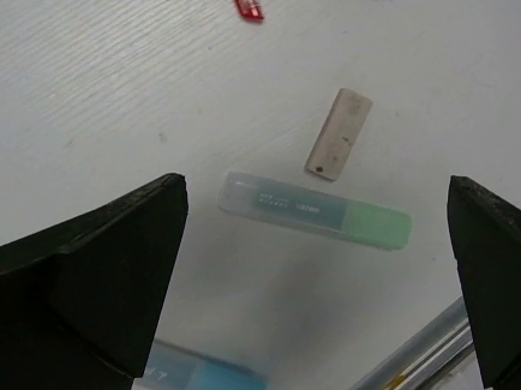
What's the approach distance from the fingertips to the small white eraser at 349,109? 11.2 cm
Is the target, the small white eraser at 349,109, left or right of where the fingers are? Right
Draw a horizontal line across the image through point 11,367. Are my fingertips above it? Yes
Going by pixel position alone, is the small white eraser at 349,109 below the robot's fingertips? No
